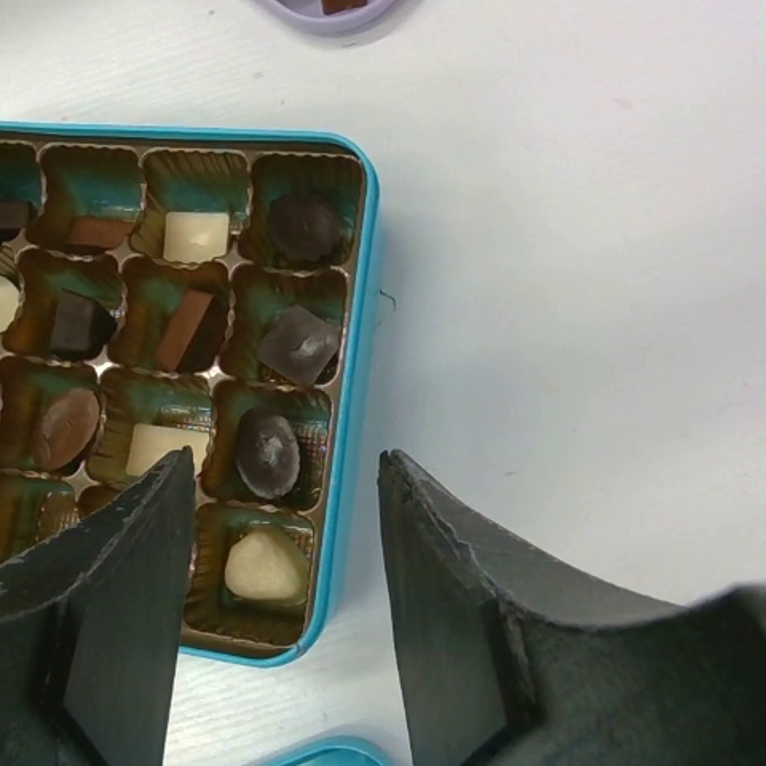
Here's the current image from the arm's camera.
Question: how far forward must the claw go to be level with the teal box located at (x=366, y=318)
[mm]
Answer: That'd be 94 mm.

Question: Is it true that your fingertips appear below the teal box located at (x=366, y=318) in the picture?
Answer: Yes.

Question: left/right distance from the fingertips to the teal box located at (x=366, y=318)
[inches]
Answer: 1.1 in right to line up with the teal box located at (x=366, y=318).

